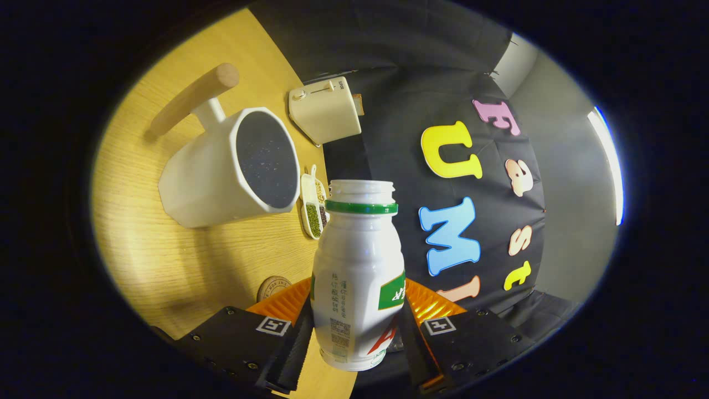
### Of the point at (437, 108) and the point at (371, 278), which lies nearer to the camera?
The point at (371, 278)

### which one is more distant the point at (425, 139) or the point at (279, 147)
The point at (425, 139)

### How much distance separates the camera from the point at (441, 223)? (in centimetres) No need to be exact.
About 71 centimetres

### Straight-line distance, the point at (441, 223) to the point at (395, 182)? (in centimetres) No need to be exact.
About 28 centimetres

